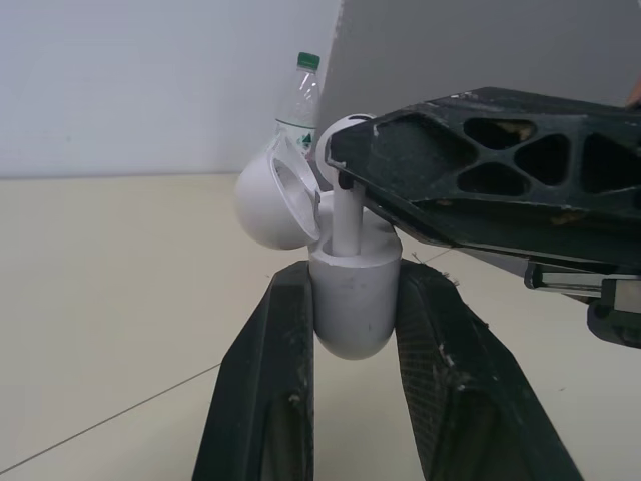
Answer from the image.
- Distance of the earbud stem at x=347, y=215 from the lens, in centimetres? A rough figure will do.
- Approximately 8 cm
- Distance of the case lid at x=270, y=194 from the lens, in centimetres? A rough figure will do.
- Approximately 7 cm
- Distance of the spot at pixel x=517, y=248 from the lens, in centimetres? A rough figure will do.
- Approximately 6 cm
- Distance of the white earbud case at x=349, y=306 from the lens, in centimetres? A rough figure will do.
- Approximately 8 cm
